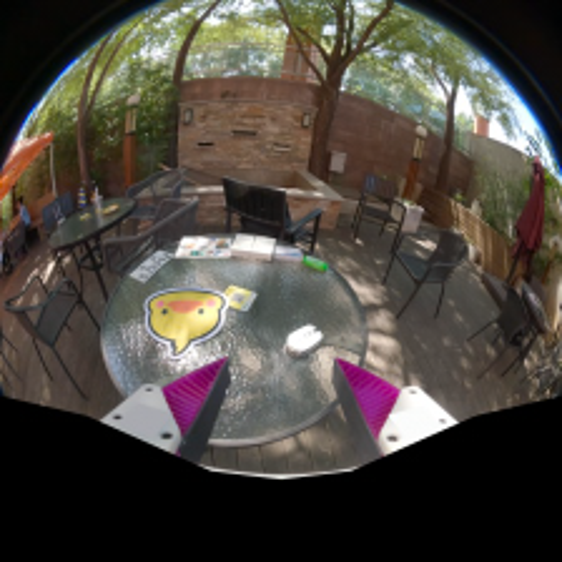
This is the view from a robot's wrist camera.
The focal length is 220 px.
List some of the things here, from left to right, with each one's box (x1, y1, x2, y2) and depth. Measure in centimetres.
- round glass table: [100, 258, 366, 447], 40.1 cm
- black metal chair: [103, 198, 198, 276], 93.5 cm
- lamp post: [123, 93, 140, 188], 223.0 cm
- yellow cartoon mouse pad: [146, 289, 228, 359], 51.6 cm
- black metal chair: [223, 178, 324, 253], 126.1 cm
- white book: [231, 233, 276, 261], 78.3 cm
- white book: [273, 246, 304, 261], 81.0 cm
- green bottle: [304, 256, 329, 271], 78.2 cm
- black metal chair: [351, 173, 406, 248], 394.6 cm
- black metal chair: [381, 231, 469, 319], 144.2 cm
- lamp post: [401, 123, 427, 201], 272.1 cm

